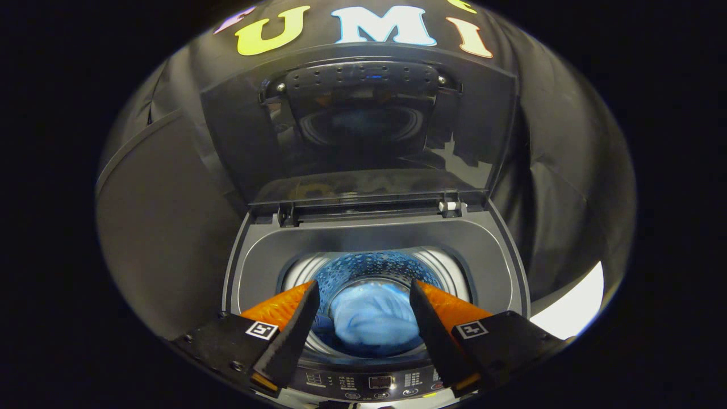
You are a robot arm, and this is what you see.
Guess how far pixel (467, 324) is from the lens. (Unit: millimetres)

66mm

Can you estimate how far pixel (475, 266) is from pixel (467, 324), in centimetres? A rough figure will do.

17cm

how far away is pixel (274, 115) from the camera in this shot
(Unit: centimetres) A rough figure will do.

15cm

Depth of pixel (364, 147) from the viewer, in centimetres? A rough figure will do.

19cm

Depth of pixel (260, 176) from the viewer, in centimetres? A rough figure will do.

20cm

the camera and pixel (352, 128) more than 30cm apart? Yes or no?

no

